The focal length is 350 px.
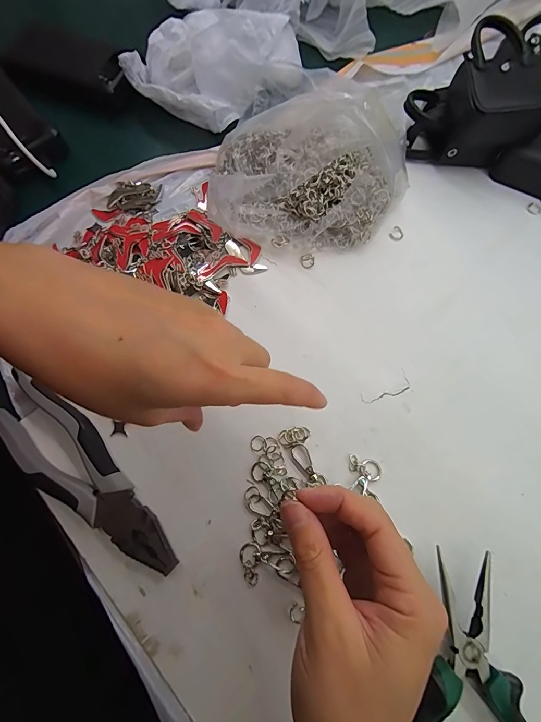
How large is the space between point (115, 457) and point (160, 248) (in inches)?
7.40

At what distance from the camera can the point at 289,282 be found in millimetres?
317

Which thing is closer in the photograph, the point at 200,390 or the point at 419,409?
the point at 200,390

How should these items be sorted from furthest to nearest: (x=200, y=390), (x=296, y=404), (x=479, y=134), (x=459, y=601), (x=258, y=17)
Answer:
(x=258, y=17) > (x=479, y=134) > (x=459, y=601) > (x=296, y=404) > (x=200, y=390)

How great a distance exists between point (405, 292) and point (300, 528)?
224 millimetres

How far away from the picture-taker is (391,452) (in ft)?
0.873

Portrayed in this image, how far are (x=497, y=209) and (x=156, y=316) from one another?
1.144 ft

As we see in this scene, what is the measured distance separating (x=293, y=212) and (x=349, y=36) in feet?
0.757

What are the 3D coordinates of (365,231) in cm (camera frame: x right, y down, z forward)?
(8.5, -11.6, 31.0)

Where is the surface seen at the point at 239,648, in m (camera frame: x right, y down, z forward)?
(-0.021, 0.191, 0.230)

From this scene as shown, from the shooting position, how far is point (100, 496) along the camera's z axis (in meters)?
0.247

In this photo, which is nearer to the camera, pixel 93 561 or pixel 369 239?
pixel 93 561

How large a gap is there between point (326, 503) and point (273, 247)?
0.232m

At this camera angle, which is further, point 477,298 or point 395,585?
point 477,298

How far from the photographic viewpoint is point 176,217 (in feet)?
1.112

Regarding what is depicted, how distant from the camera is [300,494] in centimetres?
17.7

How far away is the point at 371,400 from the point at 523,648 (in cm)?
18.8

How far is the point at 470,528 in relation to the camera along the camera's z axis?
24.8cm

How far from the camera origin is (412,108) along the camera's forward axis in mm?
328

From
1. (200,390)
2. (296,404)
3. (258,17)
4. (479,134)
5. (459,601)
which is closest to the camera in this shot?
(200,390)

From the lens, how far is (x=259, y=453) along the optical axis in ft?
0.873

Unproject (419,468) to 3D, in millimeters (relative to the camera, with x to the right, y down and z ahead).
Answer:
(113, 81, 262)

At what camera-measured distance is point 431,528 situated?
9.72 inches
